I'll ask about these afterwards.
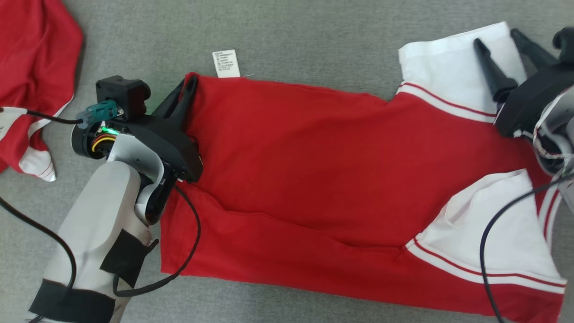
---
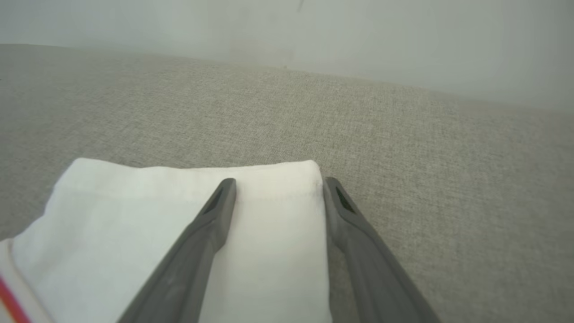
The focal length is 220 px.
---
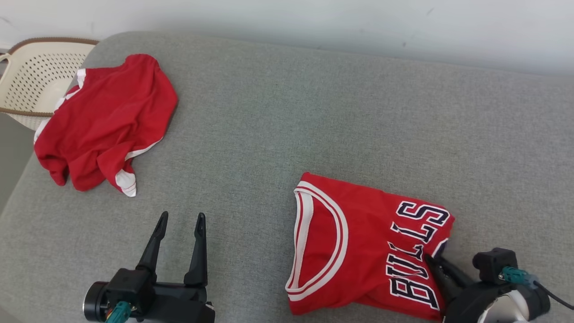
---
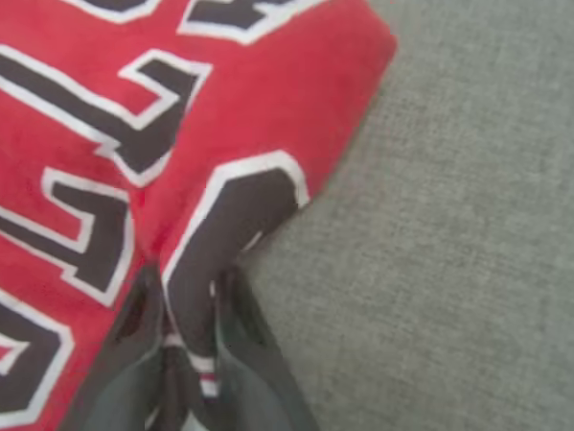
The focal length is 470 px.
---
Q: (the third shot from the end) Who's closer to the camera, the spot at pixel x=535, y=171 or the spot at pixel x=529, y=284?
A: the spot at pixel x=529, y=284
